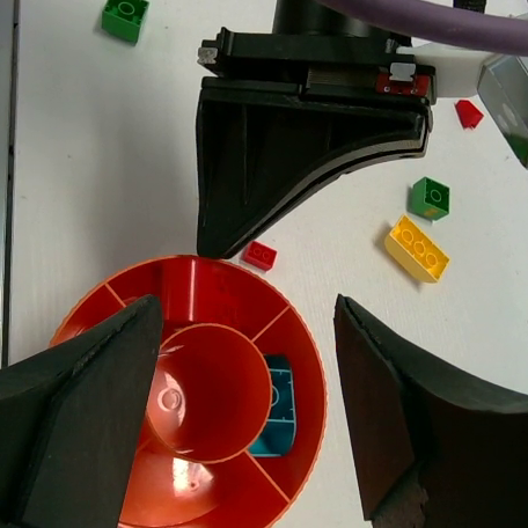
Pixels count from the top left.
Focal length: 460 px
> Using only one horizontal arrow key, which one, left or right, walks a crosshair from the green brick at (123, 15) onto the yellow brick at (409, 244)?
right
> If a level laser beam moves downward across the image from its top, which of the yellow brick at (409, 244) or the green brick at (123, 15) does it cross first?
the green brick
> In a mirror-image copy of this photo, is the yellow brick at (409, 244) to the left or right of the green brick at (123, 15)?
left
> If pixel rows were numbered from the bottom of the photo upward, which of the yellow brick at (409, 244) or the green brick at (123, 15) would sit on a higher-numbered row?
the green brick
